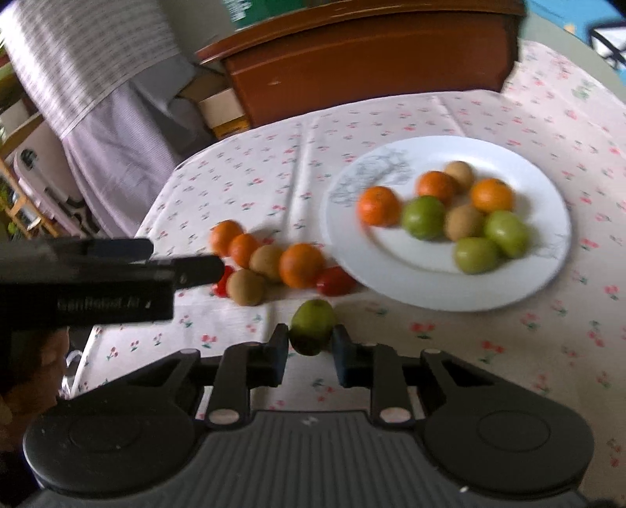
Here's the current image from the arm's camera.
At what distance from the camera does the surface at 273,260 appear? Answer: 0.207 m.
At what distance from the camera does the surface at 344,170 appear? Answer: 0.261 m.
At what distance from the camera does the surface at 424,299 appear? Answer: 0.156 m.
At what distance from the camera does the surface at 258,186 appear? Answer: 0.317 m.
